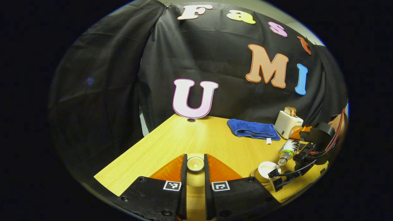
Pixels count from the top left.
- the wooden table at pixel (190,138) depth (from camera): 42.4 cm
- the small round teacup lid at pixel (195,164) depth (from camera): 12.1 cm
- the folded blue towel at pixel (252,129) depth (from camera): 51.3 cm
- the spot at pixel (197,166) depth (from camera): 11.7 cm
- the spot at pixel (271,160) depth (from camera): 27.8 cm
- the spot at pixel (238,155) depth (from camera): 32.6 cm
